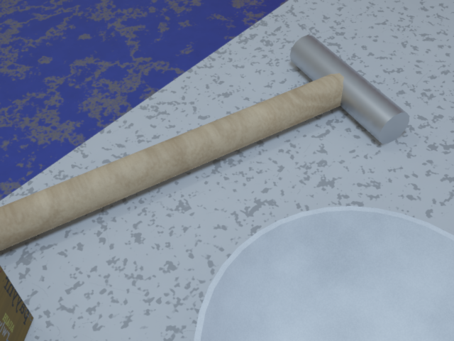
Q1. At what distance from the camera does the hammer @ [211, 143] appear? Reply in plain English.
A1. I'd estimate 14 in.

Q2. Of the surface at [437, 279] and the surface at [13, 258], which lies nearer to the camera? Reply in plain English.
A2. Pretty sure it's the surface at [437, 279].

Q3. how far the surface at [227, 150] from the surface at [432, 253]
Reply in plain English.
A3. I'd say 6 in.

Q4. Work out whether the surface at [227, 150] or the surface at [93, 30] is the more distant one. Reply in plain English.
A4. My answer is the surface at [93, 30].

